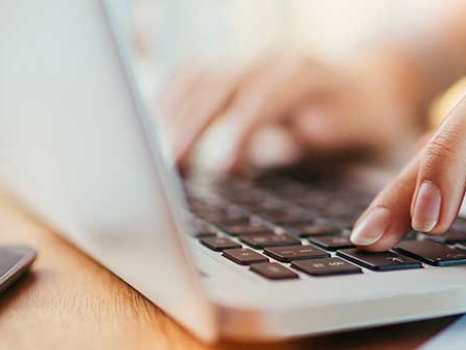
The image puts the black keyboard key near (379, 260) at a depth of 258 mm.
